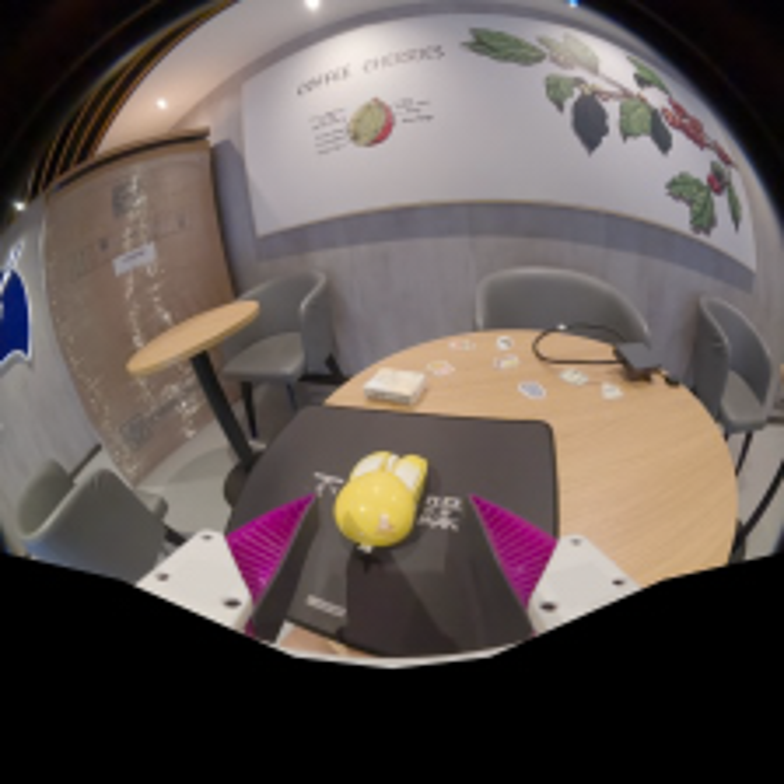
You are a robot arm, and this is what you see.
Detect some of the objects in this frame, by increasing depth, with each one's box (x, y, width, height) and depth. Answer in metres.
black mat: [228, 406, 328, 248]; 0.169 m
yellow plush toy: [332, 452, 95, 98]; 0.198 m
black power adapter: [612, 343, 50, 39]; 0.316 m
small white sticker: [518, 382, 28, 17]; 0.351 m
small white sticker: [560, 368, 28, 17]; 0.364 m
small white sticker: [494, 354, 24, 17]; 0.417 m
gray chair: [476, 266, 175, 80]; 1.012 m
gray chair: [220, 270, 126, 168]; 1.542 m

